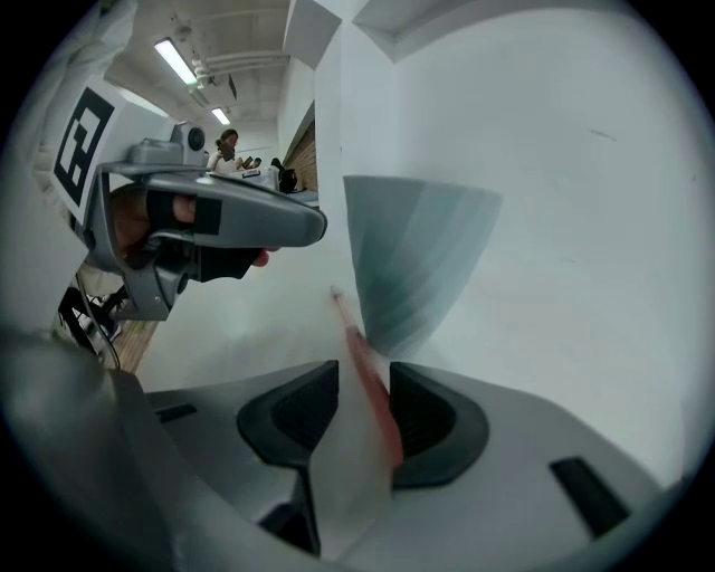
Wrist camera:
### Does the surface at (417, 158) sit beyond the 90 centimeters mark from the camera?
No

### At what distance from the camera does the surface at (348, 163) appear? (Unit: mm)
467

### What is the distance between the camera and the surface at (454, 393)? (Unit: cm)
5.5

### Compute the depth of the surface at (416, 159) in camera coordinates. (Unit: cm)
43.7

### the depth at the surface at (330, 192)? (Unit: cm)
60.5

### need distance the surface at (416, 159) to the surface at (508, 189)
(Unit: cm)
29.4

